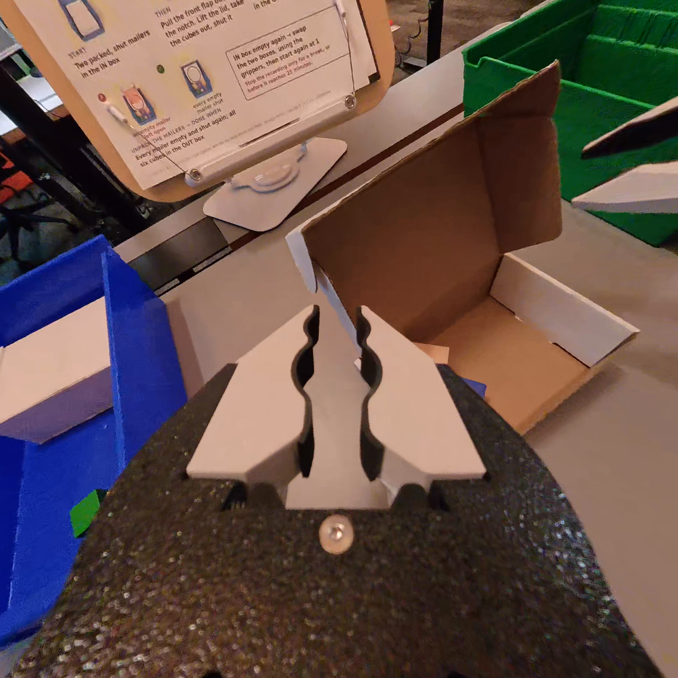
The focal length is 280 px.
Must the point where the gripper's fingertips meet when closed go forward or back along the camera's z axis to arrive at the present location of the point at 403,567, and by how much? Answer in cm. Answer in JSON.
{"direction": "back", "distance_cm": 10.7}

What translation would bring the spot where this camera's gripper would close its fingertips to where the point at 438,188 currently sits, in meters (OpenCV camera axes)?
(0.064, -0.082, 0.029)

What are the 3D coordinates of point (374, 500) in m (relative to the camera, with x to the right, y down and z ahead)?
(0.027, 0.124, 0.218)

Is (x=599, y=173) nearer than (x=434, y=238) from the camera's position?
No

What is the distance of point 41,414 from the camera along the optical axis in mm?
279

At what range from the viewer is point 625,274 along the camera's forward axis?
0.260m

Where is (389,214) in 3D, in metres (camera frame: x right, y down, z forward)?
(0.031, -0.076, 0.175)

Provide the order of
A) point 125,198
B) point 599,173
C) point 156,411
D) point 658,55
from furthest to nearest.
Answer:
point 125,198, point 658,55, point 599,173, point 156,411

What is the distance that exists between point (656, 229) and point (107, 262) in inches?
20.01

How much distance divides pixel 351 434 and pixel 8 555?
1.064 feet

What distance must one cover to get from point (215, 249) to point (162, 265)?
84mm

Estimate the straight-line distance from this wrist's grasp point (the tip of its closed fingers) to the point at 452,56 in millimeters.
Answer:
684

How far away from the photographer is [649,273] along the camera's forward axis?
25.5 centimetres

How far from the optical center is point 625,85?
359 millimetres

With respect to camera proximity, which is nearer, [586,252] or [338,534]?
[338,534]

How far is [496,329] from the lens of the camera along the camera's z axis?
25.8cm

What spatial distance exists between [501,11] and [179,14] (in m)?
3.407

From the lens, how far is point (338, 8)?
0.290 m

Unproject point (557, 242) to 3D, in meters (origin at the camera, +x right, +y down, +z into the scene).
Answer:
(0.224, -0.099, 0.292)

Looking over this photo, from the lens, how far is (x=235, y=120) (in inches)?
12.11

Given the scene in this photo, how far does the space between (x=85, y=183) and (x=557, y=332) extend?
82.5 centimetres

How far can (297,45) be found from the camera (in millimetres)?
297

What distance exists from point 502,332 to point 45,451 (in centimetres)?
48.0

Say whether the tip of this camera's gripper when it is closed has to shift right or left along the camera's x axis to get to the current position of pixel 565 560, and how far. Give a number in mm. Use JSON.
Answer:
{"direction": "right", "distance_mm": 40}

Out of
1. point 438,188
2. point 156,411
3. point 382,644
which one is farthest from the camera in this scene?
point 156,411

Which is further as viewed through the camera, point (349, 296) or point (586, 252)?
point (586, 252)

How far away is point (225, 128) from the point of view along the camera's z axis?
1.012ft
